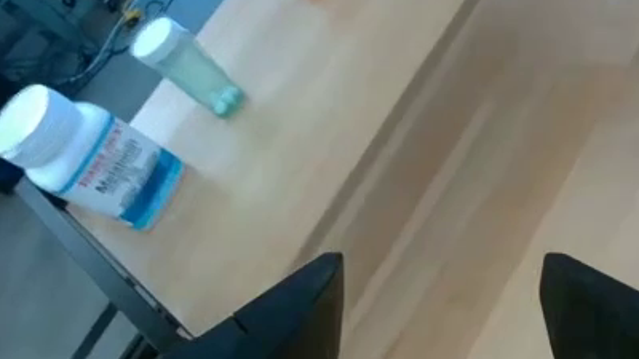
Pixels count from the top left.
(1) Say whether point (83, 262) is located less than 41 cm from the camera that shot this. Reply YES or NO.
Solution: YES
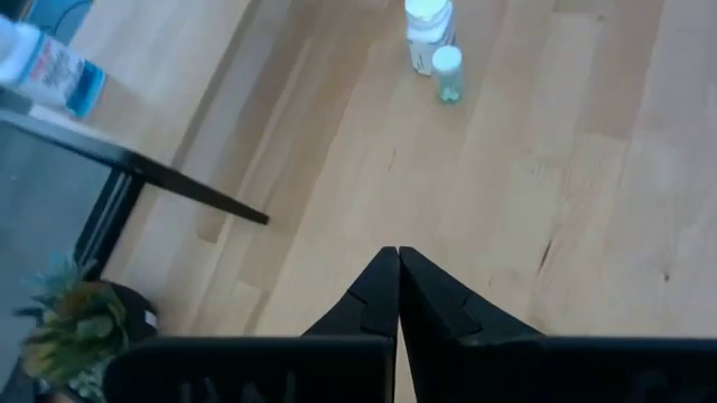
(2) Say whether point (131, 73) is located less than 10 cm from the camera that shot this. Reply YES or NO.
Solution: NO
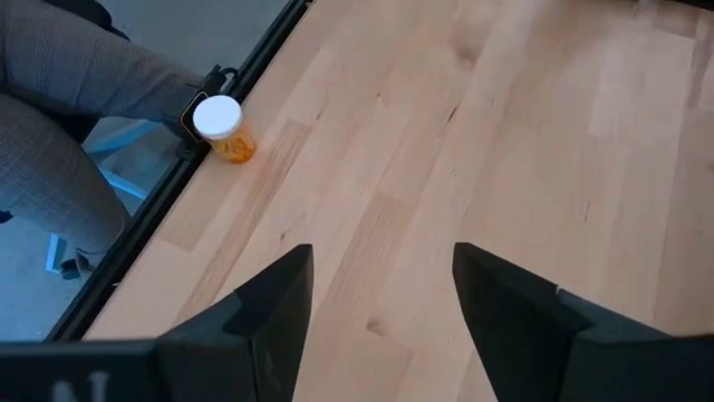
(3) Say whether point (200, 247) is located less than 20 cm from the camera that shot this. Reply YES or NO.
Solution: NO
